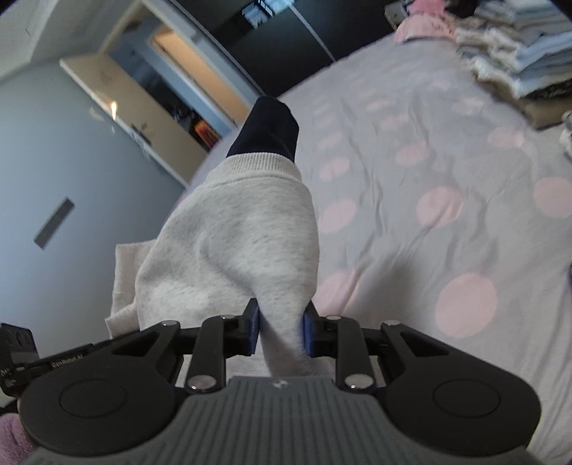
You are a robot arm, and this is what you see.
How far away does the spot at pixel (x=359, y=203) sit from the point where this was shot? 43.2 centimeters
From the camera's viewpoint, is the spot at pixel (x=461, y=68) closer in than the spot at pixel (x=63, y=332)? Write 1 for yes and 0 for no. 1
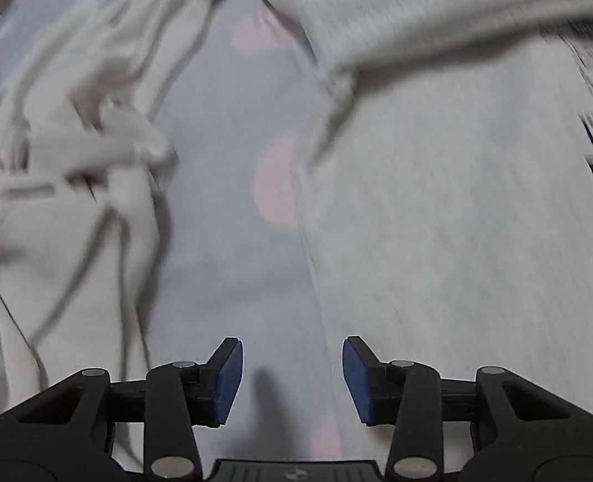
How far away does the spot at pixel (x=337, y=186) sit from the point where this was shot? 22.2 centimeters
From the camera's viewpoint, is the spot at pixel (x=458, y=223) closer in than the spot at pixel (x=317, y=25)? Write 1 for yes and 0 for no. 1
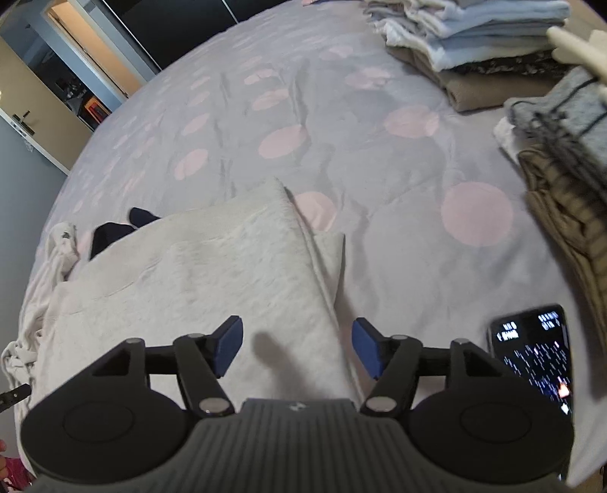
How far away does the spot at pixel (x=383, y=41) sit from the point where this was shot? 43.5 centimeters
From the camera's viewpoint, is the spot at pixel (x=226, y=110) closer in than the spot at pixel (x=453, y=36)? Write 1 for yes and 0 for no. 0
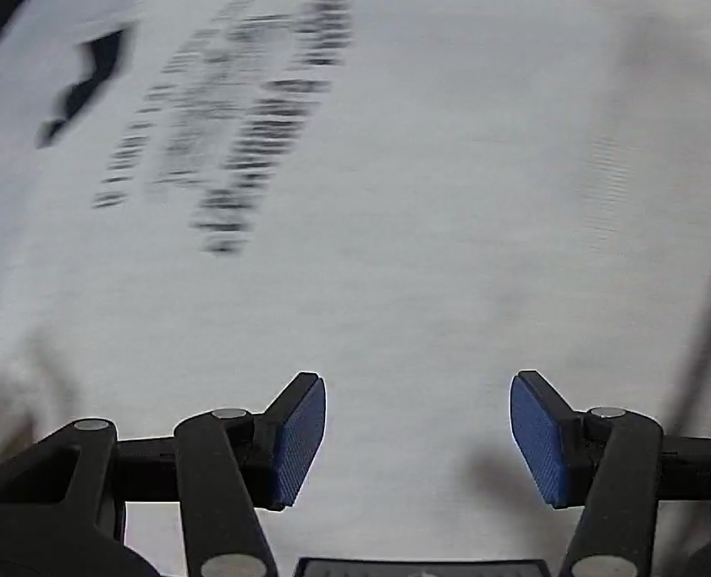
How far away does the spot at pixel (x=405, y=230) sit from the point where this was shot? 26.4 centimeters
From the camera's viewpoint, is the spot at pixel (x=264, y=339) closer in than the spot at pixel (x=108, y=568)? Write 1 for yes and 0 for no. 0
